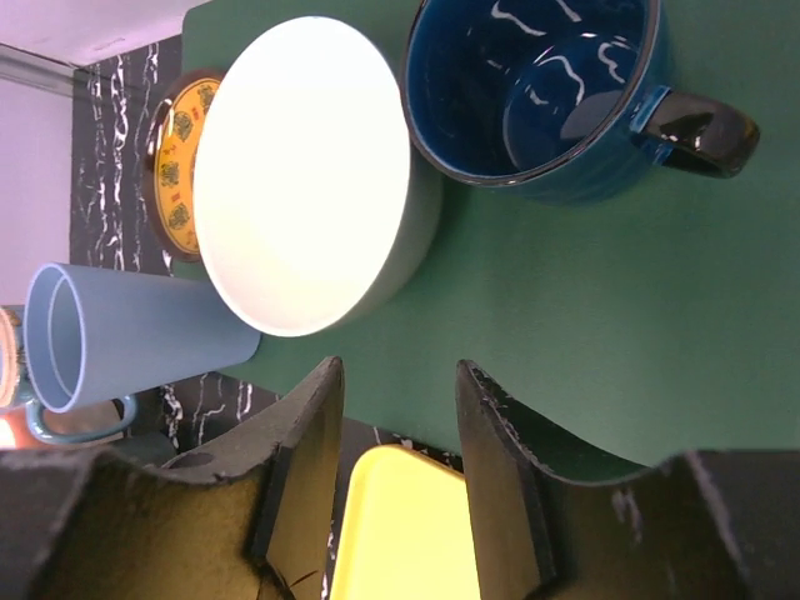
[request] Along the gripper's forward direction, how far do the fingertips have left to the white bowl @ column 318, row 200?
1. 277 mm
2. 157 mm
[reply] 2
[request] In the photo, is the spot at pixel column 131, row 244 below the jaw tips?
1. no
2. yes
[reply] 1
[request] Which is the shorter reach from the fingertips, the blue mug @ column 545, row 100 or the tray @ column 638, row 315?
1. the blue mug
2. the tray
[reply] 2
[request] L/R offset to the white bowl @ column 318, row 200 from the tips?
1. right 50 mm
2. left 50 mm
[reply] 2
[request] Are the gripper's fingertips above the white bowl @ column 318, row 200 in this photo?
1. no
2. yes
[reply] 1
